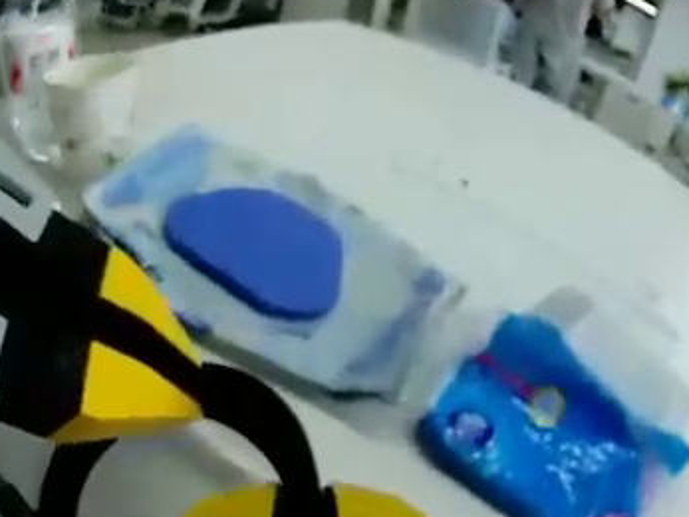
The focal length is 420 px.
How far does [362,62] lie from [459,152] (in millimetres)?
294

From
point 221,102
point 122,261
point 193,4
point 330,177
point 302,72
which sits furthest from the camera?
point 193,4

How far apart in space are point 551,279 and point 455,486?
17.6 centimetres

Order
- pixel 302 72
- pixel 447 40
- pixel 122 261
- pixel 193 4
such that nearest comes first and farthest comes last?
1. pixel 122 261
2. pixel 302 72
3. pixel 447 40
4. pixel 193 4

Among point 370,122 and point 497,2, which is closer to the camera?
point 370,122

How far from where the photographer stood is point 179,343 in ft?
0.399

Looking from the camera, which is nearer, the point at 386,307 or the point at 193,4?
the point at 386,307

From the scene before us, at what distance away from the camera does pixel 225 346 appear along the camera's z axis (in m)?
0.182

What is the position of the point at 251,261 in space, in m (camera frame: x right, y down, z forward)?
(-0.047, 0.001, 0.208)

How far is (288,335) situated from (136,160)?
0.513 feet

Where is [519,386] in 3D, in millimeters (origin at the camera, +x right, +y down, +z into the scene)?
(80, 56, 173)

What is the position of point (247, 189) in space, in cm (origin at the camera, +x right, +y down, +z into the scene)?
(-5.9, -4.3, 25.0)

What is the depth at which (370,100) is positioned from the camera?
0.463 m

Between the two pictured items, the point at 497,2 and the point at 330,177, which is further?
the point at 497,2

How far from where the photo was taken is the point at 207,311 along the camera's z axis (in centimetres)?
18.6

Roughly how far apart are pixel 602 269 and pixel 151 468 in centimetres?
34.2

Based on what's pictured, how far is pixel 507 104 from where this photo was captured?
1.984ft

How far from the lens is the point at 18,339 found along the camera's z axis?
71 mm

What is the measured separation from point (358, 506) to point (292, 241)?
0.157 m

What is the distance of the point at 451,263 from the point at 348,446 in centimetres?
14.3

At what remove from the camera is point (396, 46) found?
758 millimetres

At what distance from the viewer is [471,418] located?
16.1 centimetres

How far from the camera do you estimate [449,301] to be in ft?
0.673
